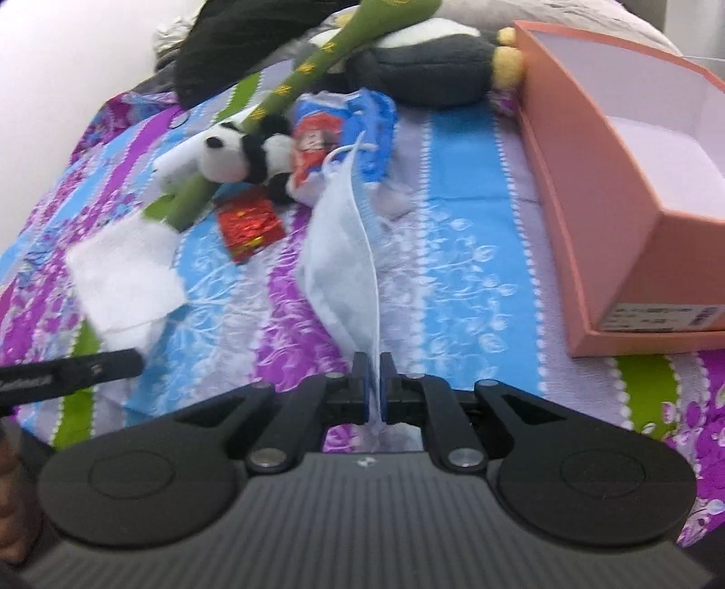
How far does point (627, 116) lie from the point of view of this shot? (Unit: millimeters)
314
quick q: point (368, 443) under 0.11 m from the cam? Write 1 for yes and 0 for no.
0
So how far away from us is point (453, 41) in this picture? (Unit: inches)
10.9
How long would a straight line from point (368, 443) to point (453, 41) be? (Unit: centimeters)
36.9
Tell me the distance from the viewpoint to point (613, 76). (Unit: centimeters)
28.0
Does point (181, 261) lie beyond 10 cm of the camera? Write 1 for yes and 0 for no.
1
